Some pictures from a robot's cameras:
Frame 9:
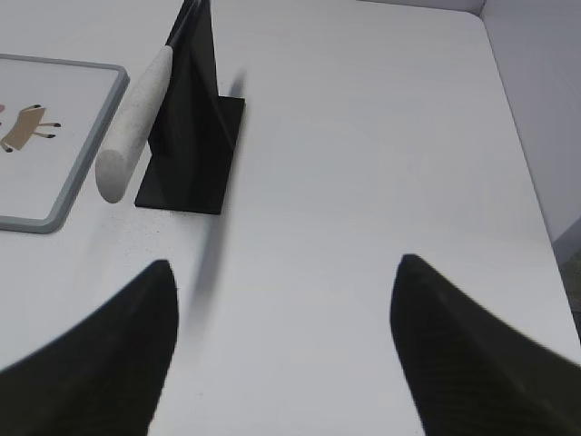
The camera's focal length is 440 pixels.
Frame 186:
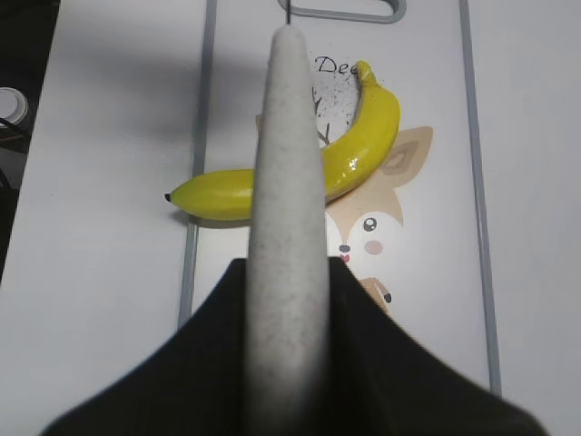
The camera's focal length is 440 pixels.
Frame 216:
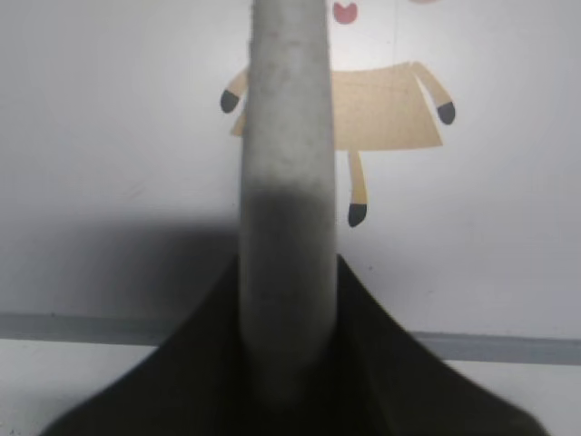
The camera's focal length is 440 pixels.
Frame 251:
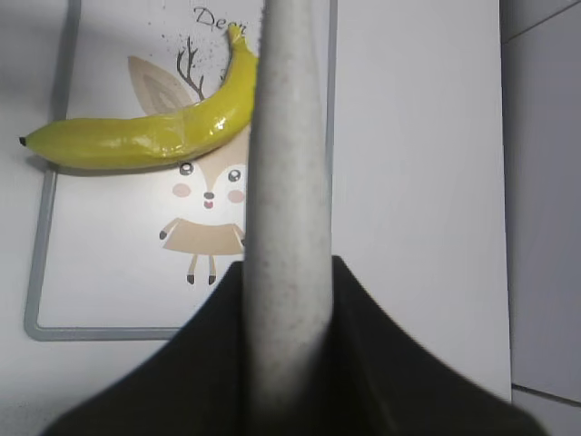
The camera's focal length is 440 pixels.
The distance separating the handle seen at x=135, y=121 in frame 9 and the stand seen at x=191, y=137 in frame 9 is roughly 119 mm.
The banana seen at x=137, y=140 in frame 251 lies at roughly 302 mm from the camera.
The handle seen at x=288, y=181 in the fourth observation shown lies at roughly 94 mm from the camera.
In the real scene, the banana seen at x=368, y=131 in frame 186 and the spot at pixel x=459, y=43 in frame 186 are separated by 131 mm, point to point.
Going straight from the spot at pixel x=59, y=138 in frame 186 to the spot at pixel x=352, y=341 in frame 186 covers 313 mm.
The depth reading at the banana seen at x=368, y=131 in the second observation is 309 mm.
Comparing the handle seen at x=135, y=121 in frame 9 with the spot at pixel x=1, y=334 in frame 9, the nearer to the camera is the handle seen at x=135, y=121 in frame 9.
